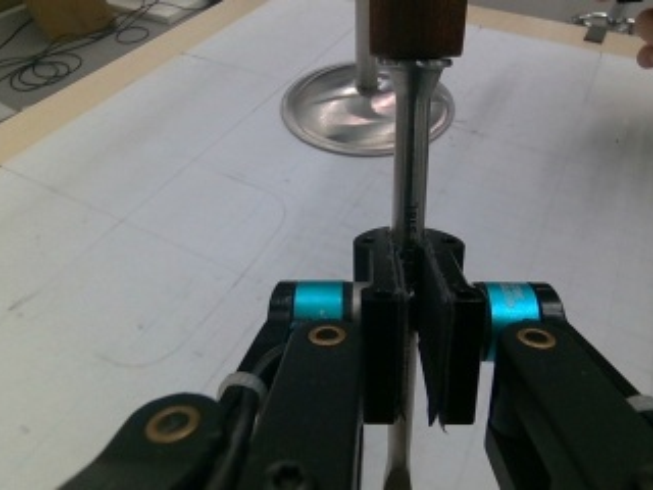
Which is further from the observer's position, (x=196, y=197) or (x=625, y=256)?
(x=196, y=197)

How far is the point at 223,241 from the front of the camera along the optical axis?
0.946 feet

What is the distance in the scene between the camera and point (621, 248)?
0.264m

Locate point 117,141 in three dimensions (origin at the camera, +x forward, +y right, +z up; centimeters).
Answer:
(36.8, -16.7, 8.3)

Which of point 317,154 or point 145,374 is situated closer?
point 145,374

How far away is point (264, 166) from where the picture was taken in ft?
1.106

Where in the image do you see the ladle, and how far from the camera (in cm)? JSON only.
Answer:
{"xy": [409, 178], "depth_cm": 9.2}

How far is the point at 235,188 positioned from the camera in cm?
32.2

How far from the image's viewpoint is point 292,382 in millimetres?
59

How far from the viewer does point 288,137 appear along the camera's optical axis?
36.0 cm

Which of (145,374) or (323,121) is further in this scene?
(323,121)

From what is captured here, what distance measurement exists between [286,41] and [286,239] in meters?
0.283

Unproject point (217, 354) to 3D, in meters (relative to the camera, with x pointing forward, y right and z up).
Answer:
(0.236, -0.056, -0.057)

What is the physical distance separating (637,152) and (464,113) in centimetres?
13.8

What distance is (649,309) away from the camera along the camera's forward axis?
0.768ft

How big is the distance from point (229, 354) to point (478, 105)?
29.3 centimetres

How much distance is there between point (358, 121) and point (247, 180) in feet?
0.344

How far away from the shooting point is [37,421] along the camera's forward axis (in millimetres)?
220
